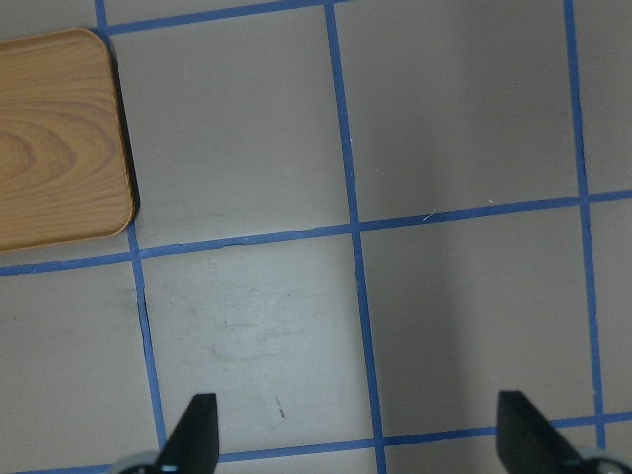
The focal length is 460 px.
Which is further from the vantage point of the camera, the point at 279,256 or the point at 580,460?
the point at 279,256

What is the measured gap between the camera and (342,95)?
1.576 ft

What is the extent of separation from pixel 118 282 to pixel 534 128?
47.6 cm

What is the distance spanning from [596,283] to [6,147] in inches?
25.64

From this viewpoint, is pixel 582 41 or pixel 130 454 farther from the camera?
pixel 130 454

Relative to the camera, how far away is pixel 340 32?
18.72 inches

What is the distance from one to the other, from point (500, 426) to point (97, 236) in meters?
0.464

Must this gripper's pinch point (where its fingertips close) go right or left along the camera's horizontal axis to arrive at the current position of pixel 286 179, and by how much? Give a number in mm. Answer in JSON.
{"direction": "left", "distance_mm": 48}

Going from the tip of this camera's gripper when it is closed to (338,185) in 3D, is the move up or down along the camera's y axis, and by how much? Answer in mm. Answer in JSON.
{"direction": "up", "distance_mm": 113}

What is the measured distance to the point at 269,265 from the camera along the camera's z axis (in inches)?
19.50

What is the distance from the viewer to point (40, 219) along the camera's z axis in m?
0.497

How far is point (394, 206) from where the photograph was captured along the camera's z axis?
486mm

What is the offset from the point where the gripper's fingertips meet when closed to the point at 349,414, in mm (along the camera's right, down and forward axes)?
(20, 138, 344)

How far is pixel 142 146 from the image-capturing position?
0.490 meters

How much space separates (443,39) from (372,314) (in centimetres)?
29.8

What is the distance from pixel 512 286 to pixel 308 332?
22.4cm

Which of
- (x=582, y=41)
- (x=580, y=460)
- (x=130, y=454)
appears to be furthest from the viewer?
(x=130, y=454)

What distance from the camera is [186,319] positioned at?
1.649 feet

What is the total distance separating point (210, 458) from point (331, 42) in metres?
0.435

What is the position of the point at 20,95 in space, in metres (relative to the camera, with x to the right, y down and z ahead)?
(-0.322, -0.151, 0.488)

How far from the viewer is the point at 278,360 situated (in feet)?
1.648

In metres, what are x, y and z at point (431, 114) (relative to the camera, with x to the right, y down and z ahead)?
(0.116, -0.128, 0.478)

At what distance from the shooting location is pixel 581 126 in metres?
0.474

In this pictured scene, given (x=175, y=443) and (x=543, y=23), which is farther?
(x=543, y=23)

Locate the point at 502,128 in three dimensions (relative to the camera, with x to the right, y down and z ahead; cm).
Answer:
(19.0, -11.2, 47.7)

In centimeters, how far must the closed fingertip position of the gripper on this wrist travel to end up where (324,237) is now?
33.6

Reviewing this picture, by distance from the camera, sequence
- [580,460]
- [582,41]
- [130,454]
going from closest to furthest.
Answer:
1. [580,460]
2. [582,41]
3. [130,454]
